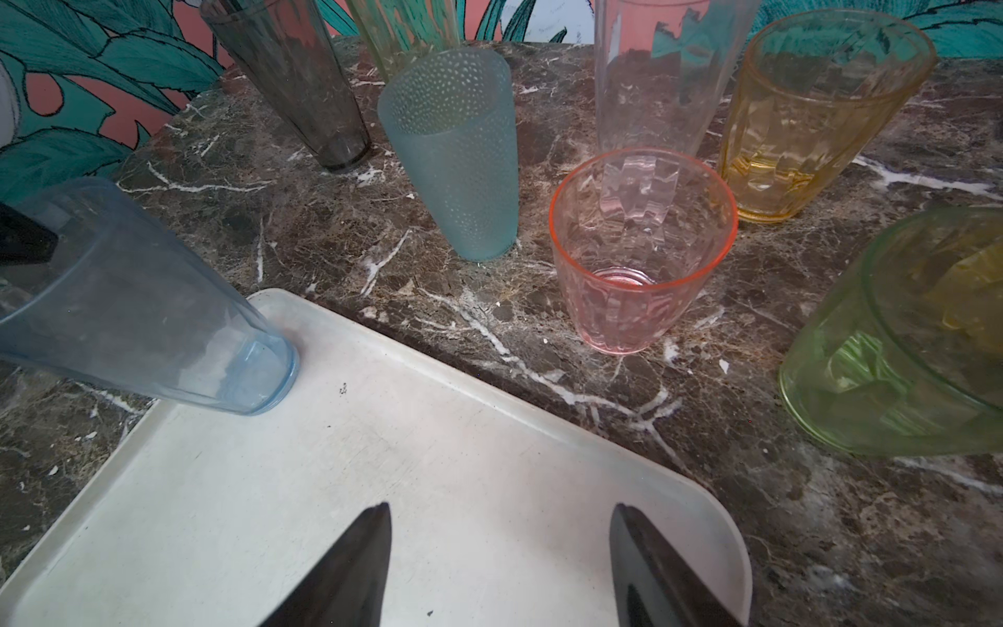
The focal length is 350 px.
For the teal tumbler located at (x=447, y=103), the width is 7 cm.
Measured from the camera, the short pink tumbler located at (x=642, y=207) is 21 cm away.
